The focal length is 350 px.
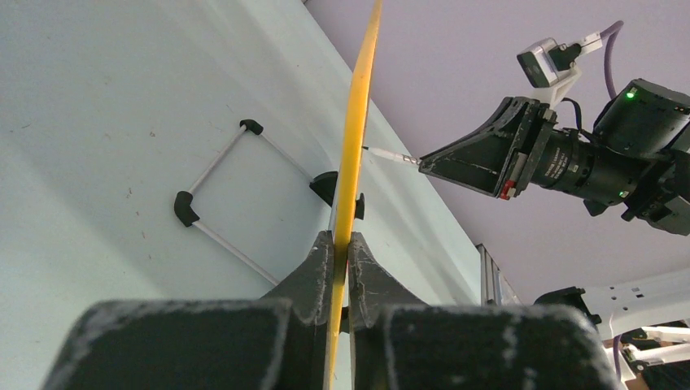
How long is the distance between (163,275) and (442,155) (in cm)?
27.4

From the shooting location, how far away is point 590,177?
34.0cm

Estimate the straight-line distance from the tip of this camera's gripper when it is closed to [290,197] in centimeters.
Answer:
21.2

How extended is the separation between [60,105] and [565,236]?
2.897ft

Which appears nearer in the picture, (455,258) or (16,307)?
(16,307)

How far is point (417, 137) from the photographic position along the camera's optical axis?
795 millimetres

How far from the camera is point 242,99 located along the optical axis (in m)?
0.377

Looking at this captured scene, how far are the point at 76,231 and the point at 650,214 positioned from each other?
0.470 m

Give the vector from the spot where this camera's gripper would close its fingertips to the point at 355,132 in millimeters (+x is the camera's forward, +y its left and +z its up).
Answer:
(-34, -4, 40)

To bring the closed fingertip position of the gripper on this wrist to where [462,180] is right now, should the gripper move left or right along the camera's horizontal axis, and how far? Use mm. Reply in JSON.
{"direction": "right", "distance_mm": 122}

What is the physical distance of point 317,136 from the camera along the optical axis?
0.474 meters

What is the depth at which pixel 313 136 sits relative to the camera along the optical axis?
1.522 feet

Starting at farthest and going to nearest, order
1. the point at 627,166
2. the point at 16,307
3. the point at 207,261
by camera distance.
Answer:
1. the point at 627,166
2. the point at 207,261
3. the point at 16,307

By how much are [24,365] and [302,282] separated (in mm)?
144

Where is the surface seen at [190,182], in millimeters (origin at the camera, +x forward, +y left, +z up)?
(265, 119, 10)

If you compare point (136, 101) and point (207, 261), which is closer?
point (207, 261)

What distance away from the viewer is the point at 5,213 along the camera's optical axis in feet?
0.546

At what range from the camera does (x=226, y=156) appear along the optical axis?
312 millimetres

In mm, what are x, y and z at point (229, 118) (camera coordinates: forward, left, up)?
(342, 116, 75)

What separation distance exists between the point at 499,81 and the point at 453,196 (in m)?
0.268

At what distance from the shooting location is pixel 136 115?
0.256 m

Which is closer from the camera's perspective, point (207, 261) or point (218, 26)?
point (207, 261)

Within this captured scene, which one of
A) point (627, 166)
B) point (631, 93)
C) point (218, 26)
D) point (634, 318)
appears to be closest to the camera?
point (631, 93)

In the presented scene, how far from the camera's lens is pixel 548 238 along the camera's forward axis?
789 millimetres

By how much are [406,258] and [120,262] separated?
14.48 inches

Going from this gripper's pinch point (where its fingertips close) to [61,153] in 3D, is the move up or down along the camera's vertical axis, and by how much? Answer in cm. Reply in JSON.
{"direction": "up", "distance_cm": 4.3}

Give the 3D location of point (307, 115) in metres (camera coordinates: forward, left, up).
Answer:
(0.480, 0.055, 0.109)
